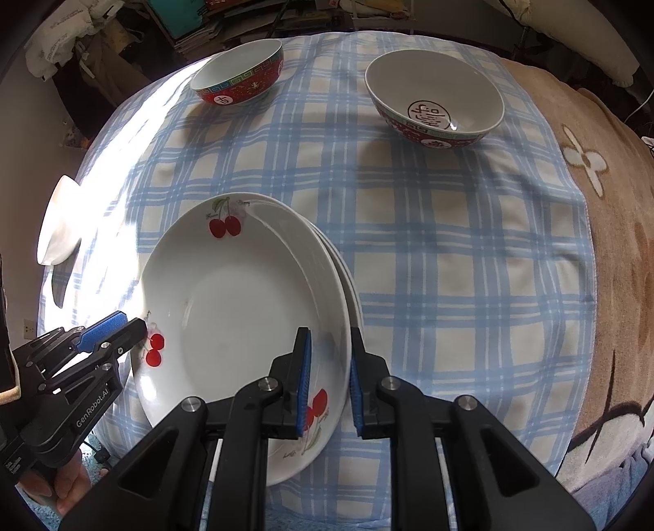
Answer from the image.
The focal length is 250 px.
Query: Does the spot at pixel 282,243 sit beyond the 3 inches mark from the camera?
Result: Yes.
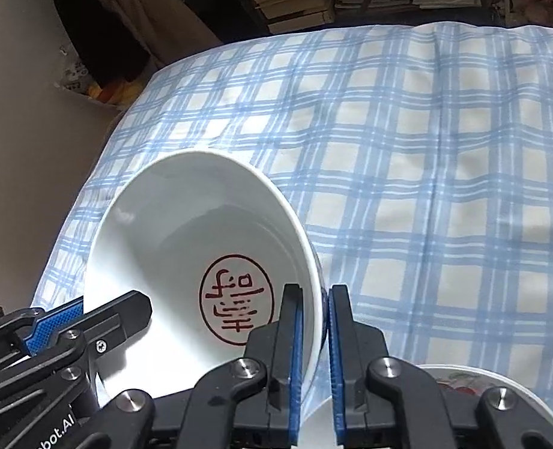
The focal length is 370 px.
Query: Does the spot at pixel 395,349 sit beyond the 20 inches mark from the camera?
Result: No.
